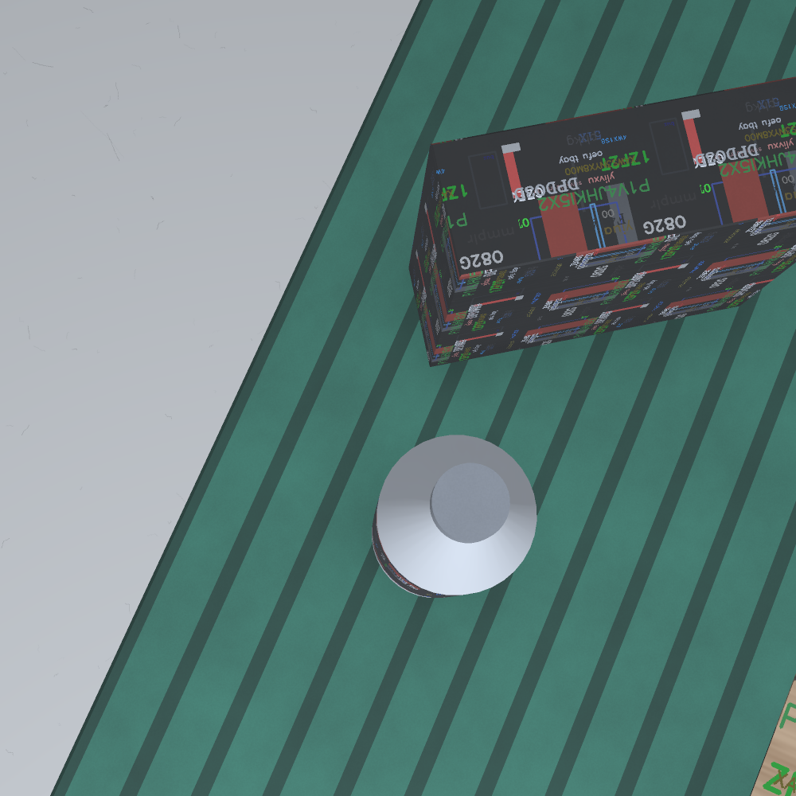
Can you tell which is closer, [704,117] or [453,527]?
[453,527]

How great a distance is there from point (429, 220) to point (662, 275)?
112 millimetres

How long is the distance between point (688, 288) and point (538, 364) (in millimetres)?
104

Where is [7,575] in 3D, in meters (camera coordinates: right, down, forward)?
(-0.392, 0.178, 1.280)

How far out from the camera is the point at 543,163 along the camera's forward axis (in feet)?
1.708

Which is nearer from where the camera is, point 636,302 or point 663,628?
point 636,302

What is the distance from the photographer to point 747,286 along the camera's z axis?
2.169 ft

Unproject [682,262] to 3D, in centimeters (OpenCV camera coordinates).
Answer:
(12.7, -6.1, 57.0)

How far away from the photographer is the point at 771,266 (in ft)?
2.036

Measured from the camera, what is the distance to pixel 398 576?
0.597 m

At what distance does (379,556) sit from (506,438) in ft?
0.352

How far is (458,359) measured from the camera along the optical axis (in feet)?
2.282

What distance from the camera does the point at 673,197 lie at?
1.707 feet

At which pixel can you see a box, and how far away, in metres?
(605, 220), 0.518 metres

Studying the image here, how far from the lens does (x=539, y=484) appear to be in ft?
2.274

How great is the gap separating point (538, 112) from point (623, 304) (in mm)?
150

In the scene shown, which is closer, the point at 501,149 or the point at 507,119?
the point at 501,149

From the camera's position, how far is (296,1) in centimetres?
139.3
